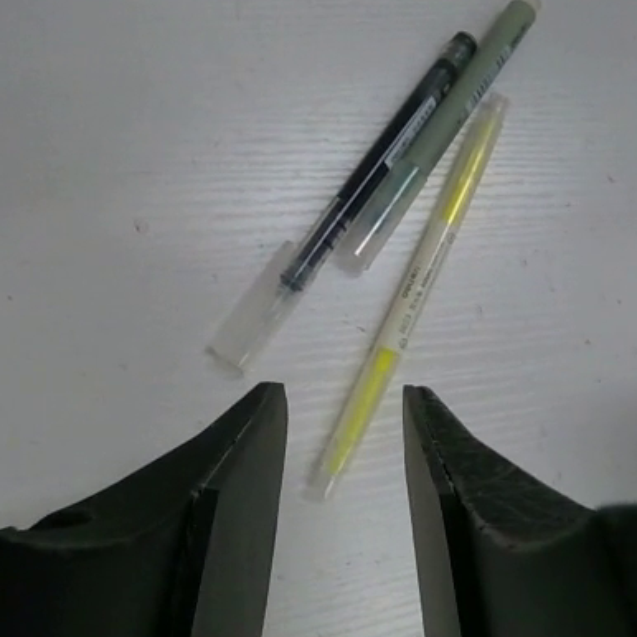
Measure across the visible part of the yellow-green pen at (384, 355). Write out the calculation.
Actual span ≈ 15.6 cm
Edges: (320, 498), (501, 96)
Apparent span = √((501 − 320)² + (498 − 96)²) = 441 px
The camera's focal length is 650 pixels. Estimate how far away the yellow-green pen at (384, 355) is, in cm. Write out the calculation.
Distance from the camera = focal length × actual span / apparent span = 650 × 15.6 / 441 = 23.0 cm
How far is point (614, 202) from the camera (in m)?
0.249
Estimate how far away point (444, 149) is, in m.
0.227
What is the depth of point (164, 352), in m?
0.206
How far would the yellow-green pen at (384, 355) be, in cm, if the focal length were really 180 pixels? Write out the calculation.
Distance from the camera = focal length × actual span / apparent span = 180 × 15.6 / 441 = 6.4 cm
